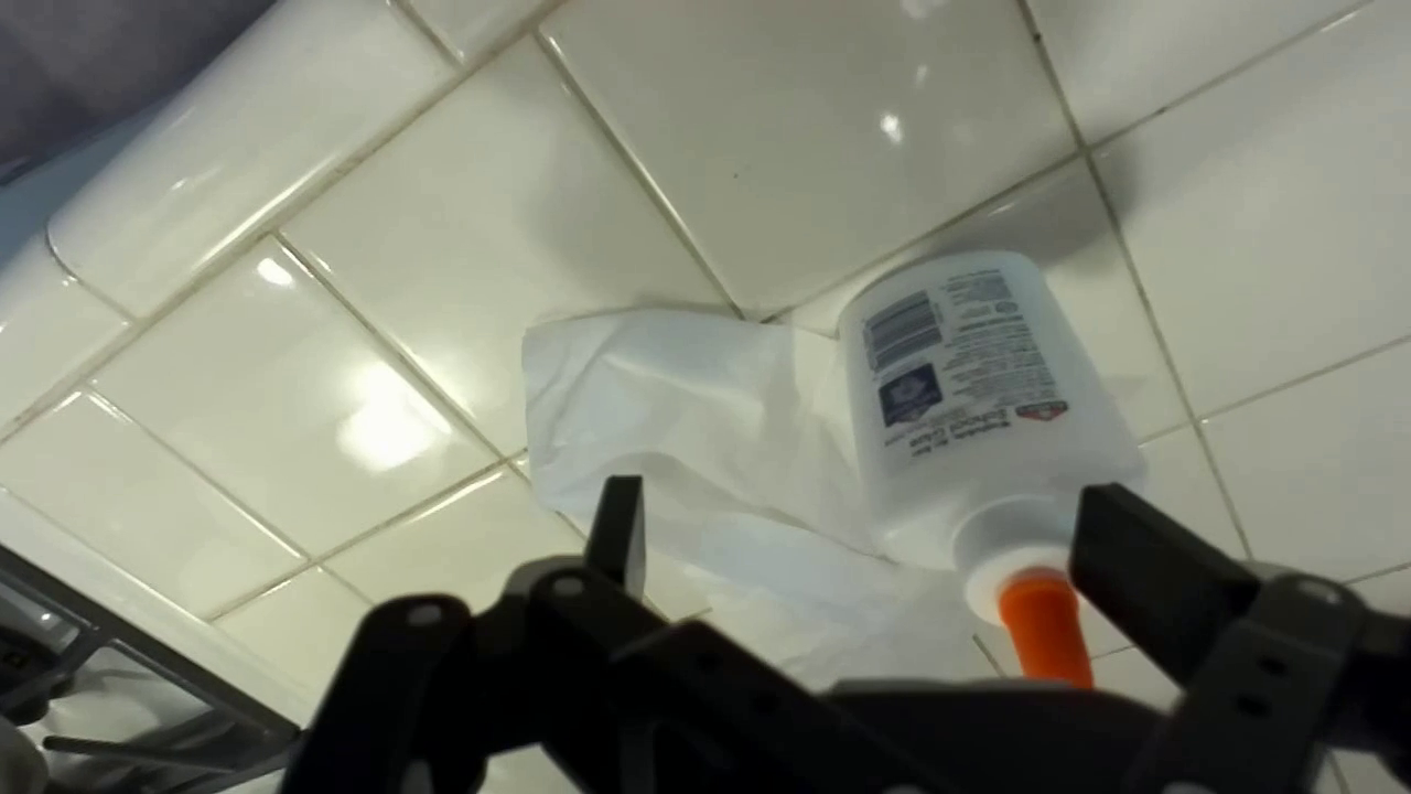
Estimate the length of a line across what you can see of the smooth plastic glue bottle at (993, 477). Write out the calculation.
True span ≈ 6.6 cm
Endpoints: (879, 542), (1116, 409)
Span in the image = √((1116 - 879)² + (542 - 409)²) = 272 px
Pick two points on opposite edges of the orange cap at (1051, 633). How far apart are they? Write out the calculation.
True span ≈ 1.4 cm
Endpoints: (1013, 641), (1079, 628)
Span in the image = √((1079 - 1013)² + (641 - 628)²) = 67 px
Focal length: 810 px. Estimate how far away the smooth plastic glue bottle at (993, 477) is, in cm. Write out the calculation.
Distance = focal length × true span / span in the image = 810 × 6.6 / 272 = 19.7 cm
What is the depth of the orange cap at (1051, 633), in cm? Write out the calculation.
Distance = focal length × true span / span in the image = 810 × 1.4 / 67 = 16.9 cm
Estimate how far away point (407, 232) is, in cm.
26.4
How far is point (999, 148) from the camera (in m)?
0.24
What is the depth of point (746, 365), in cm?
28.4
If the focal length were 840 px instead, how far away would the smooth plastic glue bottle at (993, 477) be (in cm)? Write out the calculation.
Distance = focal length × true span / span in the image = 840 × 6.6 / 272 = 20.4 cm
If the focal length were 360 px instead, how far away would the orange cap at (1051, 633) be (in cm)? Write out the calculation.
Distance = focal length × true span / span in the image = 360 × 1.4 / 67 = 7.5 cm
